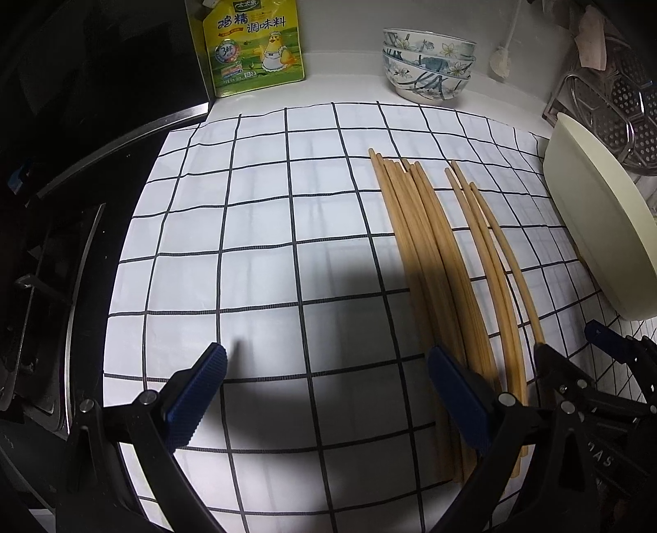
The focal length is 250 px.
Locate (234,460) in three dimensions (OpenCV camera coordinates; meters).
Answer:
(-0.048, 0.095, 0.096)

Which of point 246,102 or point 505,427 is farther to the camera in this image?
point 246,102

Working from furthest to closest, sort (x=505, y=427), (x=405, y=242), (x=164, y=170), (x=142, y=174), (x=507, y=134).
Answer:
1. (x=507, y=134)
2. (x=142, y=174)
3. (x=164, y=170)
4. (x=405, y=242)
5. (x=505, y=427)

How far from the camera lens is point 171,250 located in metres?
0.142

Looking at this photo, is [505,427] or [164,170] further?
[164,170]

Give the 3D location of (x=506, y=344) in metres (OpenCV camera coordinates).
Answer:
(0.110, 0.043, 0.122)

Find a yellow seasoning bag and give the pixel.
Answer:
(251, 45)

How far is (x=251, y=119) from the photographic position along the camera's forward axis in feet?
0.660

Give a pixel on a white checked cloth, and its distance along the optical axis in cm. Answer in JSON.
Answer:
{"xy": [263, 230], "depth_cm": 15.5}

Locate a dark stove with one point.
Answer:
(53, 230)

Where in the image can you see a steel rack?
[616, 111]

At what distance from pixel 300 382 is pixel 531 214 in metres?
0.239

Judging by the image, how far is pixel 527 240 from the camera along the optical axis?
16.0cm

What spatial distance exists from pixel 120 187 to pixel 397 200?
0.274m

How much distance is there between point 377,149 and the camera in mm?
193

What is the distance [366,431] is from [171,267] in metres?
0.147

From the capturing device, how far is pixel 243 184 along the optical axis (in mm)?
171

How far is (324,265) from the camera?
0.145 m

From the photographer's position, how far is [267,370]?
0.119m

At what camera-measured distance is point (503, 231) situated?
0.531ft

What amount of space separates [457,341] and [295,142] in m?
0.192
